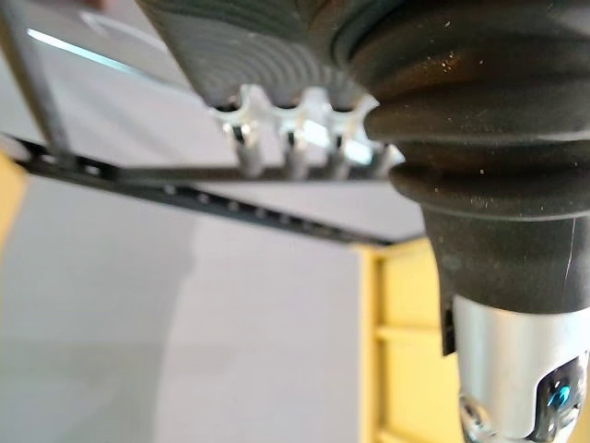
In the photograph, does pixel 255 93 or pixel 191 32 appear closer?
pixel 191 32

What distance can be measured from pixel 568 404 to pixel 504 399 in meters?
0.014

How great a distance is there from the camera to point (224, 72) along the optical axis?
9.1cm

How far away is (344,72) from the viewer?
0.079 meters

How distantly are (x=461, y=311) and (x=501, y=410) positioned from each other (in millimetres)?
27

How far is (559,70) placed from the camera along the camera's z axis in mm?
46

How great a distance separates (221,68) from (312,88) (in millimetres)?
30

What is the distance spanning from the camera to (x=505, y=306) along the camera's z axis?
0.063m

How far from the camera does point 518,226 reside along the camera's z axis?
60 millimetres

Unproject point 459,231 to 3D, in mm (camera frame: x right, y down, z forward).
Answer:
(40, 0, 71)

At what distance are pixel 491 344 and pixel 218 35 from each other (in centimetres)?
11.0

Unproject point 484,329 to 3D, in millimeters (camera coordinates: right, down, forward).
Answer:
(48, 26, 73)

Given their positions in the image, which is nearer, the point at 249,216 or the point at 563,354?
the point at 563,354

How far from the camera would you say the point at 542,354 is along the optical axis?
0.064m

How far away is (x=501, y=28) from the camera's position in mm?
46

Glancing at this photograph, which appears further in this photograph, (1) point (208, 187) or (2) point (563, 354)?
(1) point (208, 187)

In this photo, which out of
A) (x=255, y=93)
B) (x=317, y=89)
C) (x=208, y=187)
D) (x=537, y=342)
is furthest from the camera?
(x=208, y=187)

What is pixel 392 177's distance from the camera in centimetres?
8.4

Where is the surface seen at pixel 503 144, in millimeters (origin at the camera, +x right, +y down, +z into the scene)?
(38, -16, 53)

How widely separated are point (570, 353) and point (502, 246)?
0.030 m

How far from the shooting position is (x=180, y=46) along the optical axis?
8.0 cm

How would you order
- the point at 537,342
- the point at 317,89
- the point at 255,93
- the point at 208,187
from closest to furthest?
the point at 537,342, the point at 317,89, the point at 255,93, the point at 208,187

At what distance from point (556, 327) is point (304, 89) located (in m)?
0.094
